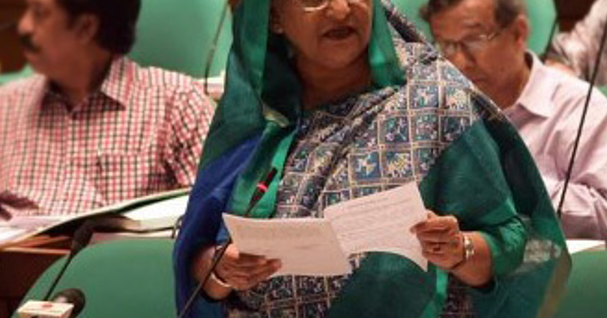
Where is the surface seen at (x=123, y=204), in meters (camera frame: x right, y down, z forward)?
(-0.32, 0.08, 7.99)

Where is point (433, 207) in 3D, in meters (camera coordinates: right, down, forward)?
(0.17, 0.07, 6.01)

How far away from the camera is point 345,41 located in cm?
609

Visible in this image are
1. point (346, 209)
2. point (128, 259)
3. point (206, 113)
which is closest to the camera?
point (346, 209)

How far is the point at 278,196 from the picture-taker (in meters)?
6.13

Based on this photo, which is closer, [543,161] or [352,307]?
[352,307]

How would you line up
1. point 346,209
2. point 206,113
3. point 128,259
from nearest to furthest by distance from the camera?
point 346,209 → point 128,259 → point 206,113

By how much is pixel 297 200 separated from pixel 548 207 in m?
0.34

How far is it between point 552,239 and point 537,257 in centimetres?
4

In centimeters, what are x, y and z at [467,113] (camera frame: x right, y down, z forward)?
(22, -6, 604)

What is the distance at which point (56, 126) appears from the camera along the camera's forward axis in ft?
30.5

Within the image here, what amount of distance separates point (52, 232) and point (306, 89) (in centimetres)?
217

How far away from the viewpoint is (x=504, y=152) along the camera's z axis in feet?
20.0

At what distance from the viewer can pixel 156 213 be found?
8033 mm

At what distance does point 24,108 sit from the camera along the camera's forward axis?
30.8ft

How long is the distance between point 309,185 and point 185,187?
9.07ft

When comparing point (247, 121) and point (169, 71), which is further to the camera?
point (169, 71)

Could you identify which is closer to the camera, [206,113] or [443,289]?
[443,289]

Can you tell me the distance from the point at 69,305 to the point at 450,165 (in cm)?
54

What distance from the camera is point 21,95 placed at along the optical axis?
9.45 meters

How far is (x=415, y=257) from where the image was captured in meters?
5.75

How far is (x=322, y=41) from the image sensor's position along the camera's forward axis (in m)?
6.08

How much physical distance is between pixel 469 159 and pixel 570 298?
2.21ft
